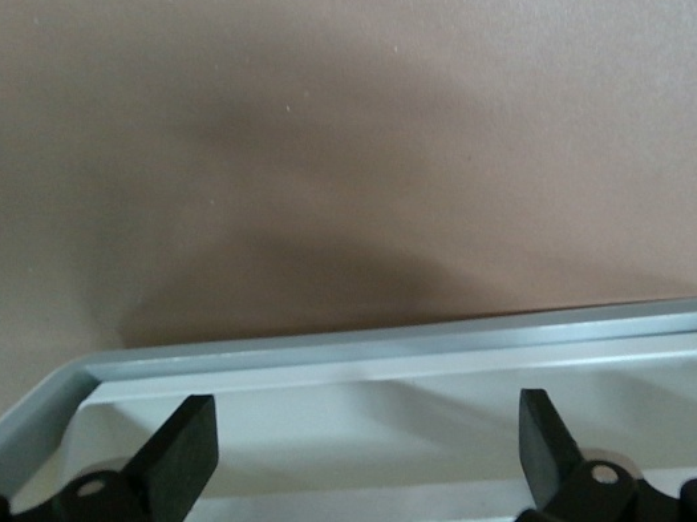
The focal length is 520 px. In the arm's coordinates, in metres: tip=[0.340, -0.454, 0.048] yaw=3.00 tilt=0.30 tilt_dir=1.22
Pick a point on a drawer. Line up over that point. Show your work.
Drawer: at (413, 343)
Going straight down, the gripper lands at: (371, 403)
Gap right in the picture ≈ 0.012 m
Gap up in the picture ≈ -0.001 m
Picture right, in the arm's axes = (cos(yaw), sin(yaw)) = (cos(3.00), sin(3.00)) = (-0.990, 0.141)
Picture up, in the arm's axes = (-sin(yaw), cos(yaw)) = (-0.141, -0.990)
Move = gap right · picture right + gap up · picture up = 0.012 · (-0.990, 0.141) + (-0.001) · (-0.141, -0.990) = (-0.012, 0.003) m
New position = tip + move = (0.340, -0.454) + (-0.012, 0.003) = (0.328, -0.451) m
Length of the move = √((-0.012)² + 0.003²) = 0.012 m
Lined up already (within 0.02 m)? 0.012 < 0.02, so yes
